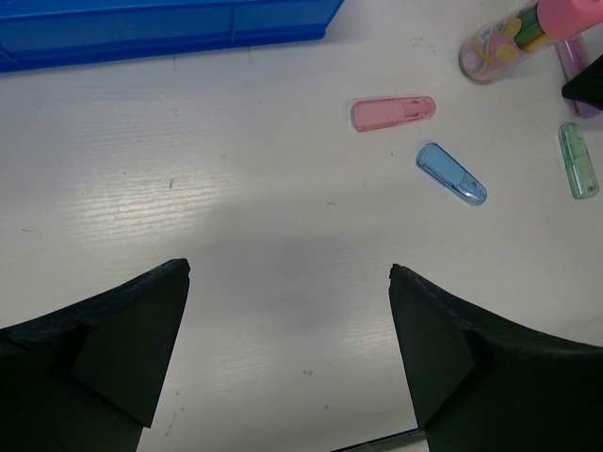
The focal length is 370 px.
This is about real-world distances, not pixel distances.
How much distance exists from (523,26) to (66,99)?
1.221 feet

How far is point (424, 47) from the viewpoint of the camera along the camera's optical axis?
0.362 metres

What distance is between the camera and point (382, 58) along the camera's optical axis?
0.352 metres

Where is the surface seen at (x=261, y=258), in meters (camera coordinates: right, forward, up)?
(-0.036, 0.334, -0.026)

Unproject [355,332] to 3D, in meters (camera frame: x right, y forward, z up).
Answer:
(0.052, 0.358, -0.100)

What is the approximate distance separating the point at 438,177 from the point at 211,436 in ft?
1.058

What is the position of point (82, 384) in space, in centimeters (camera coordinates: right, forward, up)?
(-4.8, 8.0, -3.4)

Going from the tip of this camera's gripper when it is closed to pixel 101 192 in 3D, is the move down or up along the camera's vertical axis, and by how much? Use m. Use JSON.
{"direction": "up", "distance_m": 0.047}

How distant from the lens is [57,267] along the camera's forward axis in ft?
0.970

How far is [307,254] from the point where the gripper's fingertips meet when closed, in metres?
0.195

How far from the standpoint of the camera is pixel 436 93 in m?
0.367

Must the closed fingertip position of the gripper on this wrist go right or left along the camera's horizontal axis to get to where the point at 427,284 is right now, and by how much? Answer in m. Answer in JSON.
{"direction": "right", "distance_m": 0.045}

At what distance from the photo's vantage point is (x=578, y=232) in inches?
16.34

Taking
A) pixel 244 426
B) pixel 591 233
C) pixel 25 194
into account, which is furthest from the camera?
pixel 591 233

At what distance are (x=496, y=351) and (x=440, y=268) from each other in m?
0.327

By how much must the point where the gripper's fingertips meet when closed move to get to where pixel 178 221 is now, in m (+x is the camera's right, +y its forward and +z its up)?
(-0.099, 0.167, 0.023)

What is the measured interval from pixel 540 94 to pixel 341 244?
0.904 feet

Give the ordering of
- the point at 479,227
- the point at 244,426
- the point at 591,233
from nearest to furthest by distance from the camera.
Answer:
the point at 244,426 < the point at 479,227 < the point at 591,233

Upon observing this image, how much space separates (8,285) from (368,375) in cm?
32.3

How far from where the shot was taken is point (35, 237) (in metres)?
0.291

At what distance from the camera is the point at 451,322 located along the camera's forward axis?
87 millimetres

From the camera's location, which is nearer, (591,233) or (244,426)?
(244,426)

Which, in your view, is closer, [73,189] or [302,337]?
[73,189]

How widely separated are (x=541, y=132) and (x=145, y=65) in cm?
40.2

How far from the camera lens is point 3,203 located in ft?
0.936

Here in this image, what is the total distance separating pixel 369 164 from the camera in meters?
0.354
